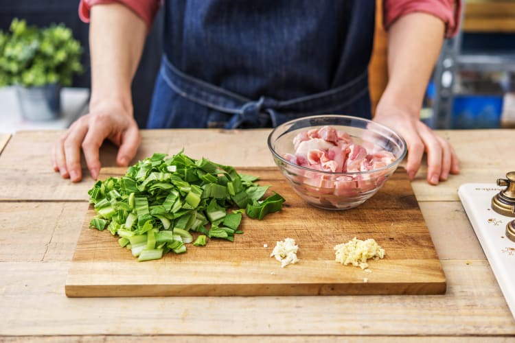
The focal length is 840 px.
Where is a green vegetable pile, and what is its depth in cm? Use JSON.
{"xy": [177, 204], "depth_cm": 95.5}
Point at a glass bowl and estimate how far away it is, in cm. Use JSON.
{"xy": [345, 173], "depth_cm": 94.4}
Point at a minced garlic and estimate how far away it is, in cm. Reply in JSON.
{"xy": [358, 252], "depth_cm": 90.7}
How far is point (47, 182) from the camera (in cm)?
109.0
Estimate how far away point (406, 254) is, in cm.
92.2
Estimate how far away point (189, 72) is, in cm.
131.5
